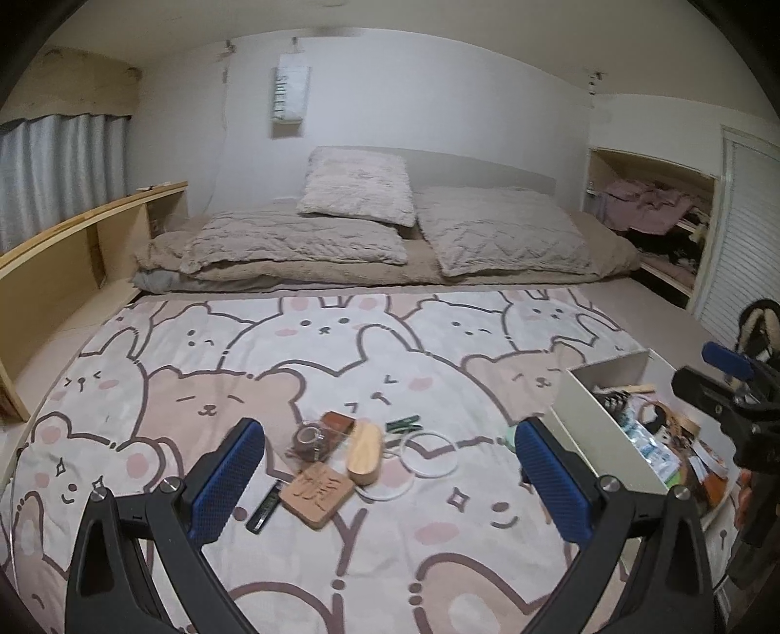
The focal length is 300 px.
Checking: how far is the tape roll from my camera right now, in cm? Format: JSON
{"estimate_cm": 35.2}
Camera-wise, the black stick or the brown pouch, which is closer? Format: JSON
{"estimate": "black stick"}
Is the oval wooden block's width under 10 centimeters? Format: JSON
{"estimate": true}
